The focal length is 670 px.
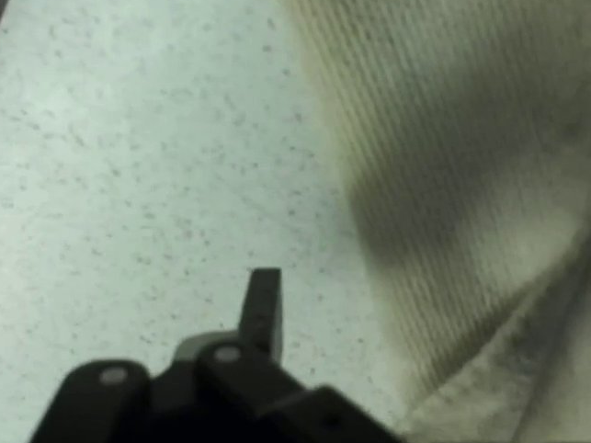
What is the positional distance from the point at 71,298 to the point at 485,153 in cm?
14.1

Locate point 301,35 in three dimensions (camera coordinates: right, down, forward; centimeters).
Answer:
(0.2, -4.3, 15.4)

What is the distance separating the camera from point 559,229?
0.161 metres

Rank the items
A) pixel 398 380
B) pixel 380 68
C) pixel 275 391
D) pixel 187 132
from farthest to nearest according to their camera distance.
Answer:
pixel 398 380 → pixel 187 132 → pixel 380 68 → pixel 275 391

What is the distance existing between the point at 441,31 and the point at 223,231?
0.271 feet

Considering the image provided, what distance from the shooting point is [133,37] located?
0.166m

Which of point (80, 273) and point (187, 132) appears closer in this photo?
point (187, 132)

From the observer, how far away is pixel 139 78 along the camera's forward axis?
17.2 centimetres

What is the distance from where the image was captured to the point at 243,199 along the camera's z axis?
0.184 metres

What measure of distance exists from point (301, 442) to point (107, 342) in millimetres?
154

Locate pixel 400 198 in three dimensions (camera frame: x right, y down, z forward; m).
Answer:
(0.026, -0.006, 0.167)

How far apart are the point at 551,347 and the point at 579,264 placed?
0.028 m

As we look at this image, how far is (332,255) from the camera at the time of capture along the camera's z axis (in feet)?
0.616

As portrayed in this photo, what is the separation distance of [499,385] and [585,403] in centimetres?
2.9

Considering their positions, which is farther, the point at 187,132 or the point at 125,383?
the point at 187,132

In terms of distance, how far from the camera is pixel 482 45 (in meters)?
0.145

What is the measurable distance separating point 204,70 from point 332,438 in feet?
0.343

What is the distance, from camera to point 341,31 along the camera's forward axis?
0.150 m

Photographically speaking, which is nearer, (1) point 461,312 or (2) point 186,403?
(2) point 186,403

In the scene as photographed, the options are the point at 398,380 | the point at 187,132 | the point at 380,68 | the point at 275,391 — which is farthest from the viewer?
the point at 398,380

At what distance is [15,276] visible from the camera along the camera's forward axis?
22.2 centimetres

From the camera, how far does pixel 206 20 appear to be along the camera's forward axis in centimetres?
15.9

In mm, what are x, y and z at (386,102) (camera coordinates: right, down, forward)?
(21, -28, 155)
